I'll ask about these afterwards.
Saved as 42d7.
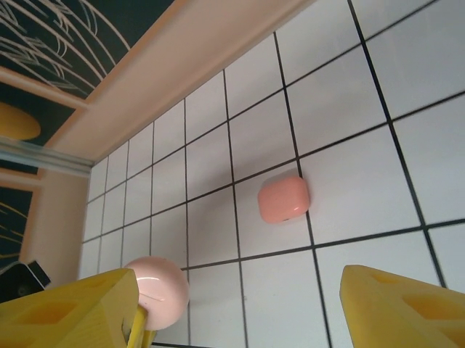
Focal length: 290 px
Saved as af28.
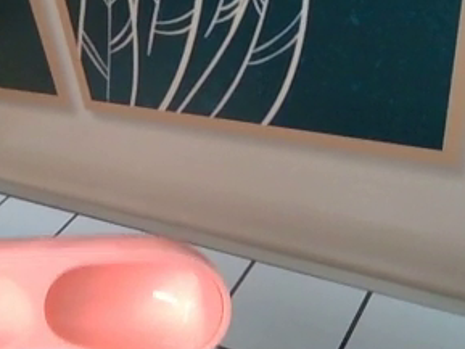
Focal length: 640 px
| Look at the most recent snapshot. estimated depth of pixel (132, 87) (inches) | 22.3 |
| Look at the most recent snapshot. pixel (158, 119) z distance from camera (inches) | 22.6 |
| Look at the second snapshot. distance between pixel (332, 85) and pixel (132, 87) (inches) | 7.1 |
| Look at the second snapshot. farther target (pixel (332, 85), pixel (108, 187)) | pixel (108, 187) |
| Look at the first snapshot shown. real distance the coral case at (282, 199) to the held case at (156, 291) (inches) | 6.7 |
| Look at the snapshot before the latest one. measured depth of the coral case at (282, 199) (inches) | 12.0 |
